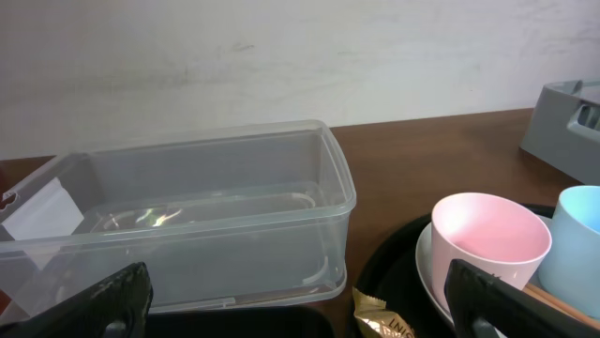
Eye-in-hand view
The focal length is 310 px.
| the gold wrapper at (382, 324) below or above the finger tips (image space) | below |
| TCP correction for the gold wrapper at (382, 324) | right 6.1 centimeters, then down 13.0 centimeters |
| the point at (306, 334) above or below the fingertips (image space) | below |
